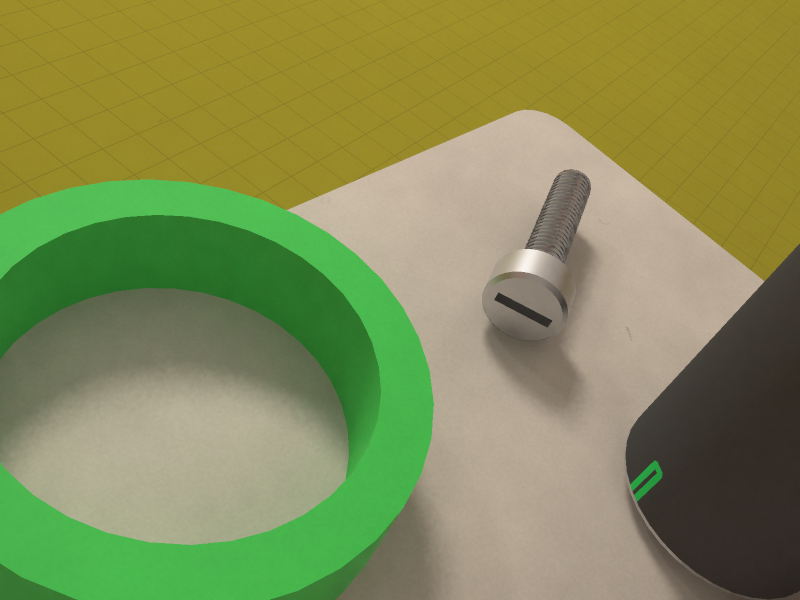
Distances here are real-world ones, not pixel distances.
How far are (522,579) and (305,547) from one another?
2.30 inches

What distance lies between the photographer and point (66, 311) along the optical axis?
0.187 m

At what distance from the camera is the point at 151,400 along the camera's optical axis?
0.588ft

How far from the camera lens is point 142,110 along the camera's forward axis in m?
0.240

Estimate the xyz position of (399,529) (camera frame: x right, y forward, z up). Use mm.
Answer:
(0, 177, -48)

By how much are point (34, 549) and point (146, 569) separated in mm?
17

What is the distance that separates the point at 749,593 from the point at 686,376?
1.96 inches

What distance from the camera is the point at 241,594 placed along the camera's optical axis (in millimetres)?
134

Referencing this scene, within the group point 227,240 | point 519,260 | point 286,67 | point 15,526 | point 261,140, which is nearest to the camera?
point 15,526

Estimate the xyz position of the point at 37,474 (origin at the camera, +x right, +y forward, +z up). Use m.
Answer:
(-0.069, 0.161, -0.033)

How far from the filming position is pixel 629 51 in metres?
0.366

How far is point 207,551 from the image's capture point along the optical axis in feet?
0.447

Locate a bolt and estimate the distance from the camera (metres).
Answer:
(537, 278), 0.210 metres

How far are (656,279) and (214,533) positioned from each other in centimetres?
16.1

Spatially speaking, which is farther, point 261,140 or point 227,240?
point 261,140

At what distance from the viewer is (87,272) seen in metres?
0.184

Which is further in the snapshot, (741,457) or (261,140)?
(261,140)

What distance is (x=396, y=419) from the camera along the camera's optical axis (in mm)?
166
